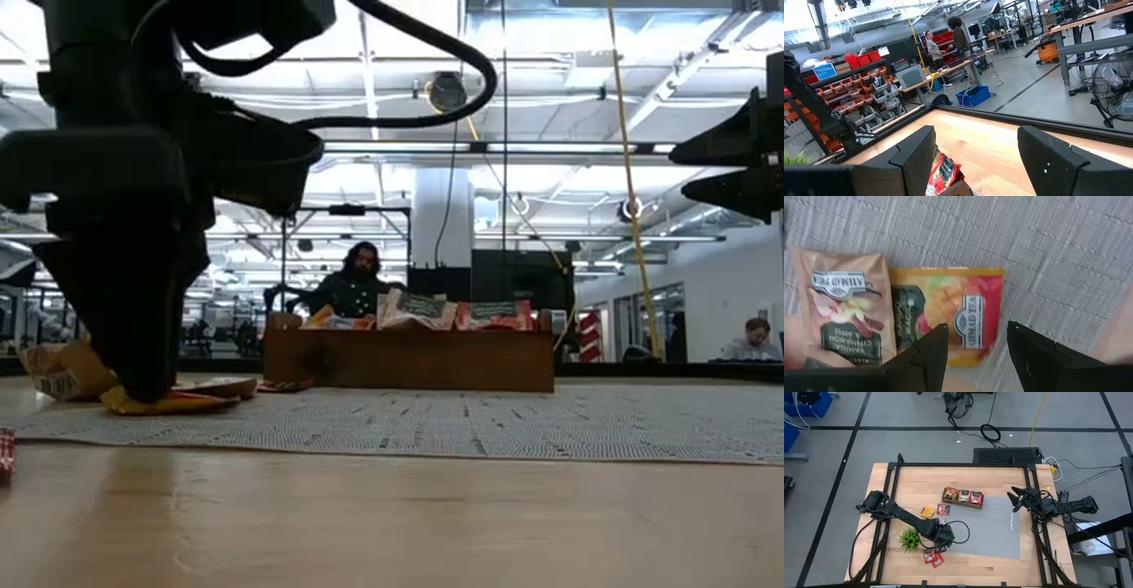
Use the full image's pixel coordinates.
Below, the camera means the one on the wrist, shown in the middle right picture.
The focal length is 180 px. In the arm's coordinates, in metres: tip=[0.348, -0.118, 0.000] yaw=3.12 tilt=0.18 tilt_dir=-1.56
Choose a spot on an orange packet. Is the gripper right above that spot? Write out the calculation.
Orange packet: pixel (958, 313)
Going straight down, the gripper lands at: (976, 325)
Gap right in the picture: about -0.011 m
Gap up in the picture: about 0.008 m
Picture right, in the arm's axes = (cos(yaw), sin(yaw)) = (cos(3.12), sin(3.12)) = (-1.000, 0.022)
Picture up, in the arm's axes = (-sin(yaw), cos(yaw)) = (-0.022, -1.000)
Move = gap right * picture right + gap up * picture up = -0.011 * (-1.000, 0.022) + 0.008 * (-0.022, -1.000) = (0.011, -0.008) m
New position = tip + move = (0.348, -0.118) + (0.011, -0.008) = (0.359, -0.126) m
Length of the move = sqrt(0.011^2 + (-0.008)^2) = 0.014 m
Lined up (within 0.02 m)? 0.014 < 0.02, so yes
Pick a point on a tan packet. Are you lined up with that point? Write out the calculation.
Tan packet: pixel (844, 310)
Going straight down, the gripper lands at: (976, 325)
Gap right in the picture: about -0.083 m
Gap up in the picture: about 0.010 m
Picture right, in the arm's axes = (cos(yaw), sin(yaw)) = (cos(3.12), sin(3.12)) = (-1.000, 0.022)
Picture up, in the arm's axes = (-sin(yaw), cos(yaw)) = (-0.022, -1.000)
Move = gap right * picture right + gap up * picture up = -0.083 * (-1.000, 0.022) + 0.010 * (-0.022, -1.000) = (0.083, -0.012) m
New position = tip + move = (0.348, -0.118) + (0.083, -0.012) = (0.431, -0.130) m
Length of the move = sqrt(0.083^2 + (-0.012)^2) = 0.084 m
Lined up (within 0.02 m)? 0.084 >= 0.02, so no
